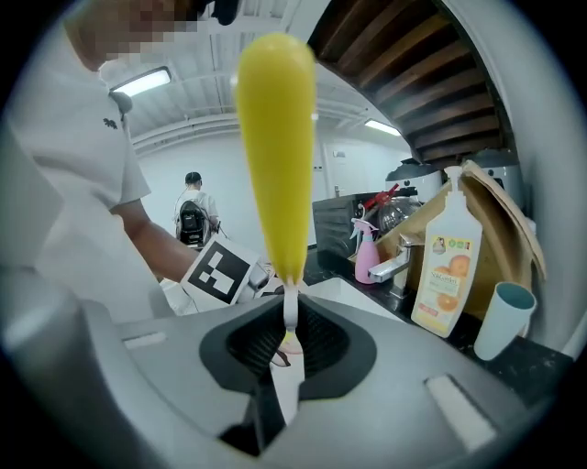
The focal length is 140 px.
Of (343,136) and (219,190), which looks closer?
(219,190)

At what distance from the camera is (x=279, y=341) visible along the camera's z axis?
8.9 centimetres

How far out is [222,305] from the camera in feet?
0.403

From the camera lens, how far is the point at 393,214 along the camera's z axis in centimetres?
55.3

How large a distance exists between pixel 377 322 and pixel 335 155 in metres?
3.030

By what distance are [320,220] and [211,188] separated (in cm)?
193.0

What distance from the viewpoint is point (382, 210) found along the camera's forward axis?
0.622 m

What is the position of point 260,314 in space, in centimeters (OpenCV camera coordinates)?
(-2.0, 5.0, 7.2)

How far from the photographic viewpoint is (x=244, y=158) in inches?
83.00

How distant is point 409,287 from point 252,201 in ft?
7.438

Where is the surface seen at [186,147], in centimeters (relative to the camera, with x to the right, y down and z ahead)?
(-181.6, -137.8, 180.3)

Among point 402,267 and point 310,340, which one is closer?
point 310,340

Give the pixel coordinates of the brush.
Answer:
(276, 137)

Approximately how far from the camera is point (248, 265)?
15.6 centimetres

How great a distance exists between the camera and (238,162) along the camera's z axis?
209.4 cm

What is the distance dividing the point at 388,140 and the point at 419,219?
401.1 cm

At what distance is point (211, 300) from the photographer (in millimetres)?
118

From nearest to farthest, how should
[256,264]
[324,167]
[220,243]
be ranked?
[220,243]
[256,264]
[324,167]
